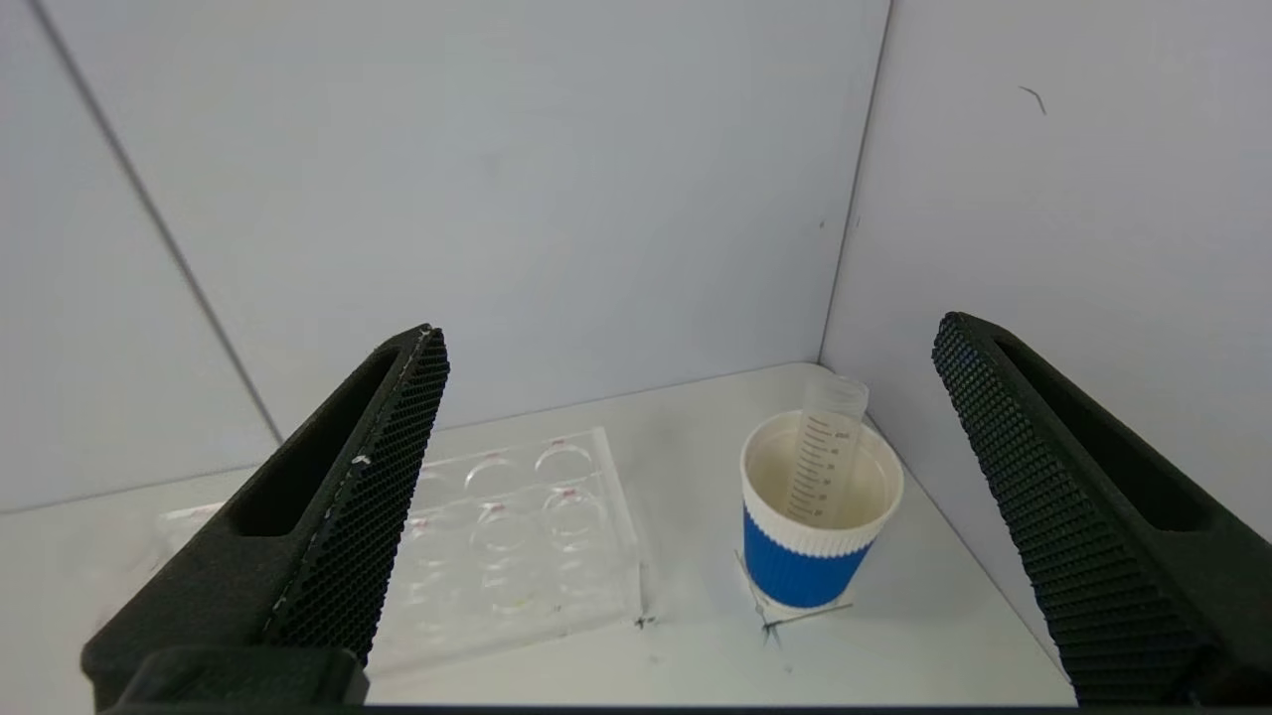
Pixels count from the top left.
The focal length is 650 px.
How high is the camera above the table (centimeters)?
33.5

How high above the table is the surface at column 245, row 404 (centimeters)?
5.6

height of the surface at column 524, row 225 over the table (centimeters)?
15.2

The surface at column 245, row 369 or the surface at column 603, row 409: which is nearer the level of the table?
surface at column 603, row 409

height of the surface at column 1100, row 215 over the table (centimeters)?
20.9

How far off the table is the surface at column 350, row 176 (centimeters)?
19.5

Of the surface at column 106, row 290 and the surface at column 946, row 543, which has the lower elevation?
surface at column 946, row 543

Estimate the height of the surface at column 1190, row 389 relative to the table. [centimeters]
16.9

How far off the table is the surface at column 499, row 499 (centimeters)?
4.9

